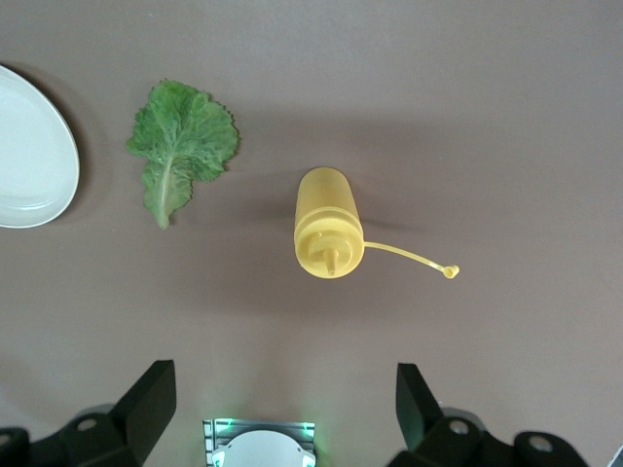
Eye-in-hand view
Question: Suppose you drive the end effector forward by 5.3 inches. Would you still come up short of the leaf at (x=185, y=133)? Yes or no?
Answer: yes

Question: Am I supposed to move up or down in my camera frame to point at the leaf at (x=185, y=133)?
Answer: up

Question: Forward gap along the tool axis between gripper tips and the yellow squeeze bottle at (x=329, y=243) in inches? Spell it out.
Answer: seven inches

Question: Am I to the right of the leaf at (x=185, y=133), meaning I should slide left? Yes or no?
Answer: yes

